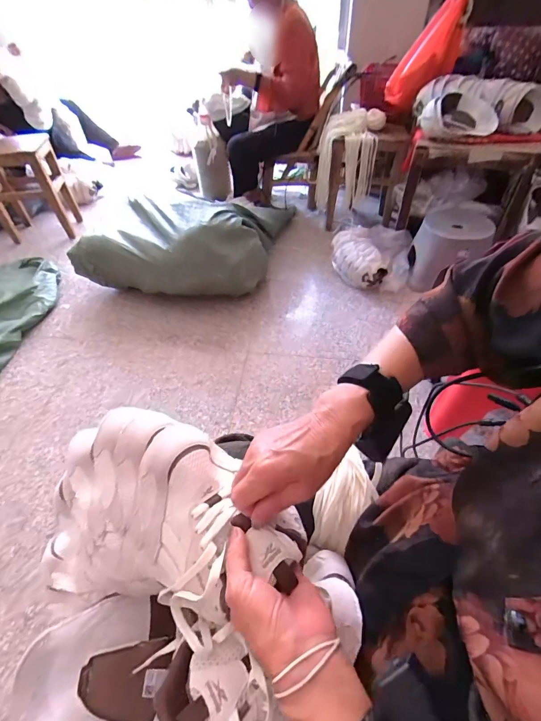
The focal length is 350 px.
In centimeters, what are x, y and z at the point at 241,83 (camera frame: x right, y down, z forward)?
(-14.0, -135.4, 169.3)

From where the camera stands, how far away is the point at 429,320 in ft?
1.10

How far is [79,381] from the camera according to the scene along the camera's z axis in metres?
1.14

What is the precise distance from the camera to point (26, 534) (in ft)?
2.73

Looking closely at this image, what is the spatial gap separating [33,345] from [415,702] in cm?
144.6

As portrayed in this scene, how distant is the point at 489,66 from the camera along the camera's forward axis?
131.7 centimetres

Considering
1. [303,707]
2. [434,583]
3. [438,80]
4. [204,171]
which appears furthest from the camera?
[204,171]

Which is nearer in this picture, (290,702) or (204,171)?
(290,702)

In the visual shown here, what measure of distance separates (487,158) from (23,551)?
1863 millimetres

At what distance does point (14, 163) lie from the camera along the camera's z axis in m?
1.69

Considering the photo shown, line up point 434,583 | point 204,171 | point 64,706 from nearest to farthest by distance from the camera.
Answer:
point 434,583 < point 64,706 < point 204,171

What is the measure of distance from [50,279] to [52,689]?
145.6cm

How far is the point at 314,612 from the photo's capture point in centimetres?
27.0

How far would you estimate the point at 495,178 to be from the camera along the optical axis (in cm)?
138.3

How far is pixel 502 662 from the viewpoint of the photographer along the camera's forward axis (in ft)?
0.60

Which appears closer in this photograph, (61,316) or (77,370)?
(77,370)

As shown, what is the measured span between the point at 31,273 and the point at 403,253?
158.7 centimetres

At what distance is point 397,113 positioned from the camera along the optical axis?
1516 mm

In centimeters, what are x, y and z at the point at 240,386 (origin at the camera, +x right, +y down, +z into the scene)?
(-9.7, 8.4, 111.9)

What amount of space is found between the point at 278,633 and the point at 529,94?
1727 millimetres

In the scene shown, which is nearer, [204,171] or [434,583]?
[434,583]

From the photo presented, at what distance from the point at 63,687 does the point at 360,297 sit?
4.343 feet

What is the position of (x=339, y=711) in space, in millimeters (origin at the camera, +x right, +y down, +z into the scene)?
(44, 225, 222)
